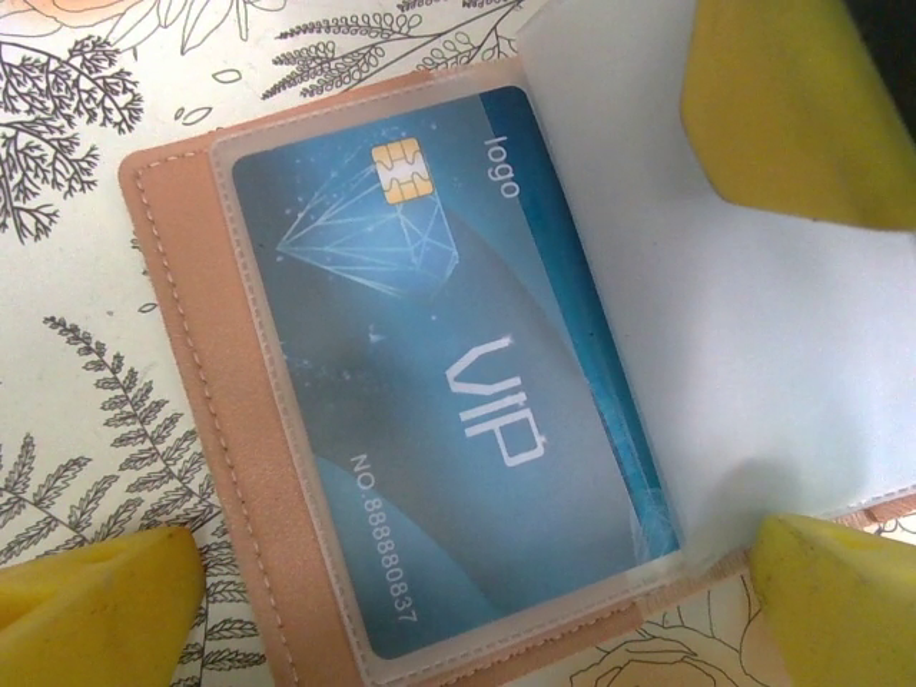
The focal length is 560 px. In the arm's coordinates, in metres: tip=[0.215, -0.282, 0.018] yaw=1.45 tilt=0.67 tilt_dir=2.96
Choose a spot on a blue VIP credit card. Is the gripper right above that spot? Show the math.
Blue VIP credit card: pixel (430, 387)
Where the gripper would land: (473, 548)
Gap right in the picture ~ -0.006 m
Gap up in the picture ~ 0.026 m
Picture right, in the arm's axes = (cos(yaw), sin(yaw)) = (cos(1.45), sin(1.45)) = (0.121, 0.993)
Picture up, in the arm's axes = (-sin(yaw), cos(yaw)) = (-0.993, 0.121)
Move = gap right * picture right + gap up * picture up = -0.006 * (0.121, 0.993) + 0.026 * (-0.993, 0.121) = (-0.027, -0.003) m
Target = tip + move = (0.215, -0.282) + (-0.027, -0.003) = (0.188, -0.285) m
Length of the move = sqrt((-0.027)**2 + (-0.003)**2) = 0.027 m
Lined up (within 0.02 m)? 0.027 >= 0.02, so no
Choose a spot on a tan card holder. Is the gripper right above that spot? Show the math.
Tan card holder: pixel (179, 358)
Where the gripper would land: (473, 548)
Gap right in the picture ~ -0.050 m
Gap up in the picture ~ 0.032 m
Picture right, in the arm's axes = (cos(yaw), sin(yaw)) = (cos(1.45), sin(1.45)) = (0.121, 0.993)
Picture up, in the arm's axes = (-sin(yaw), cos(yaw)) = (-0.993, 0.121)
Move = gap right * picture right + gap up * picture up = -0.050 * (0.121, 0.993) + 0.032 * (-0.993, 0.121) = (-0.038, -0.046) m
Target = tip + move = (0.215, -0.282) + (-0.038, -0.046) = (0.177, -0.328) m
Length of the move = sqrt((-0.038)**2 + (-0.046)**2) = 0.060 m
Lined up (within 0.02 m)? 0.060 >= 0.02, so no
